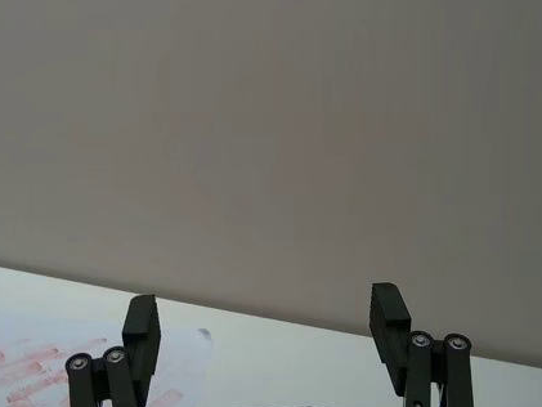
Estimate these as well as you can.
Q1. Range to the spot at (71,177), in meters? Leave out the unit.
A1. 0.443

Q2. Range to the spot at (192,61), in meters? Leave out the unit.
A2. 0.371

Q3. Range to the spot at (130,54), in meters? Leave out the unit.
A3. 0.381

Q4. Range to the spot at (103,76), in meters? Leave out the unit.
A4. 0.395

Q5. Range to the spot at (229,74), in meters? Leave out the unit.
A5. 0.368

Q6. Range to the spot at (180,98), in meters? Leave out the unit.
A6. 0.386

